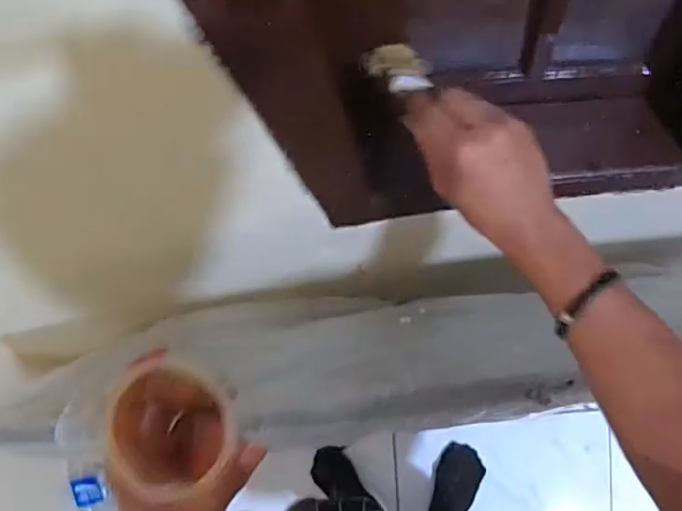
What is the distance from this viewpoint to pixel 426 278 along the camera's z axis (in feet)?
2.755

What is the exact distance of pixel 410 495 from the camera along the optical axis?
115.0 cm

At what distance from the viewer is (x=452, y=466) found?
1.158m

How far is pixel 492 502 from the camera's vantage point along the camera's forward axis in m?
1.109

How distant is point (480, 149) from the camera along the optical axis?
36.0 cm

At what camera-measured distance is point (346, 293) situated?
2.703 ft

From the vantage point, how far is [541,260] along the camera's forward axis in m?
0.370
